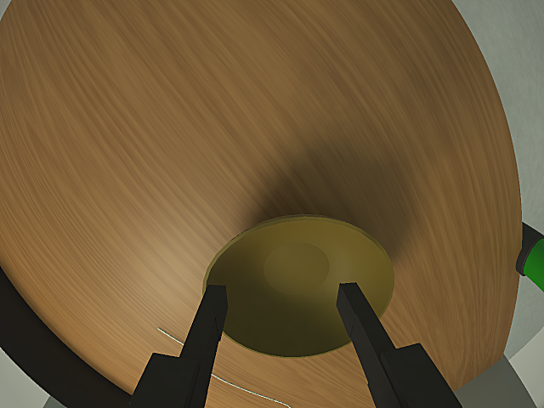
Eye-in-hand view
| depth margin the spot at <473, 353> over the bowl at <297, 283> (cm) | 10 |
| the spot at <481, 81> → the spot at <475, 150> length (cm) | 9 |
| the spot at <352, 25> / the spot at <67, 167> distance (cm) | 36 |
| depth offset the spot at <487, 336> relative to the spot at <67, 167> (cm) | 11 |
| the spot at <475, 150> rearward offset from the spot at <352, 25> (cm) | 3 |
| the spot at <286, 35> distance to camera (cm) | 17 |
